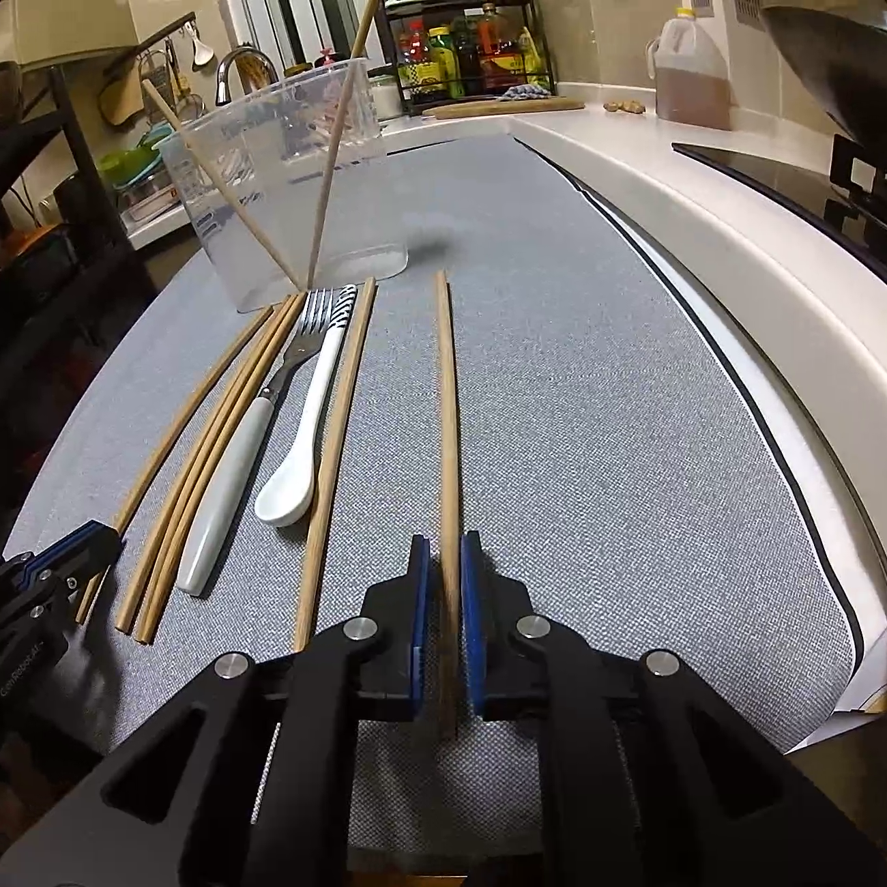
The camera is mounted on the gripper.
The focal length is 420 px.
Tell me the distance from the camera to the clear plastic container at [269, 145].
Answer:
19.4 cm
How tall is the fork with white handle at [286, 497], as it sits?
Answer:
1.5 cm
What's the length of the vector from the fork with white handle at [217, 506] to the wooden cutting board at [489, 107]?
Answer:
80.0 cm
